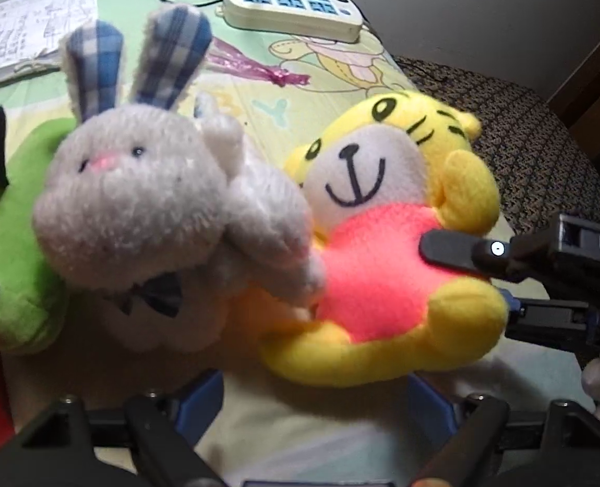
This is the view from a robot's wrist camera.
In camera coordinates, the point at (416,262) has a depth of 17.0 centimeters.
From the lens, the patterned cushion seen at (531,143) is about 74.0 centimeters away.
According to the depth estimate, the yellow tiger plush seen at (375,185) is 18.6 centimeters from the camera.
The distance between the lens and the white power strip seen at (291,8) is 38.5 centimeters.
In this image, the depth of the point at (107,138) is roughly 12.8 centimeters.
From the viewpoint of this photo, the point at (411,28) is 67.2 centimeters away.
